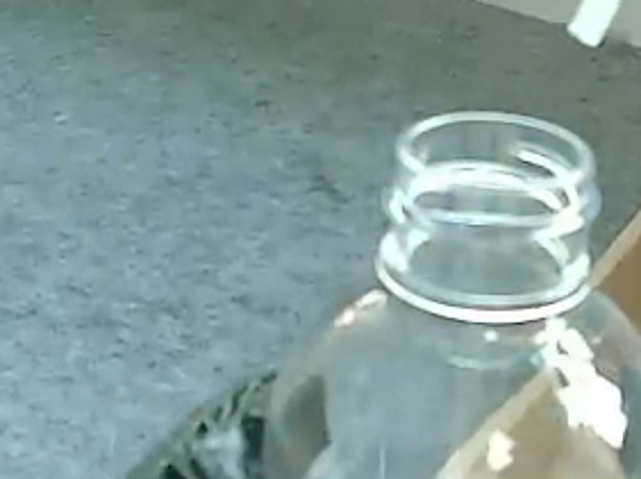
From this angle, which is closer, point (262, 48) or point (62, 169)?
point (62, 169)

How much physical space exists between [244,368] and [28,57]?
253mm

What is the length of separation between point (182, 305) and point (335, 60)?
0.19m

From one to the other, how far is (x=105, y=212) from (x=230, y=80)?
11.2 centimetres

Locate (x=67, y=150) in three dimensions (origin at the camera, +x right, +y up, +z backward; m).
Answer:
(-0.102, 0.037, -0.447)

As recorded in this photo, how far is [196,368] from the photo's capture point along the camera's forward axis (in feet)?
1.10

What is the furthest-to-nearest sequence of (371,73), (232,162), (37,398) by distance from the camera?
1. (371,73)
2. (232,162)
3. (37,398)

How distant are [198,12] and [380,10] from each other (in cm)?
9.5

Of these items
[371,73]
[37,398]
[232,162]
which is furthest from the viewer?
[371,73]

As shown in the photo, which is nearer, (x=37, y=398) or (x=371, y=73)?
(x=37, y=398)

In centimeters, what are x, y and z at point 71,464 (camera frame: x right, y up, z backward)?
(-6.8, -6.3, -30.8)

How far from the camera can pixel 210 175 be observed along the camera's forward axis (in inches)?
16.75

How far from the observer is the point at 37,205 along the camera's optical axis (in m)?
0.42

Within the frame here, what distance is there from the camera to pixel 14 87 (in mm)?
495

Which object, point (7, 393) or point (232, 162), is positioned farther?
point (232, 162)

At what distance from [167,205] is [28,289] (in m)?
0.06

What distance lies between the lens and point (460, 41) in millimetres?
514

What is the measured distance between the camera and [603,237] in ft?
1.23

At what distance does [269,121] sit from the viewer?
1.502 feet

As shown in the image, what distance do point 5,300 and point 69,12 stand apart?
0.24m

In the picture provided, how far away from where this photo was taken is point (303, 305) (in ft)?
1.17

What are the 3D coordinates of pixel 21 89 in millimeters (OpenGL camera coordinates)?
(-133, 68, -493)

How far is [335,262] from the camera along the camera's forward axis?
1.227 ft
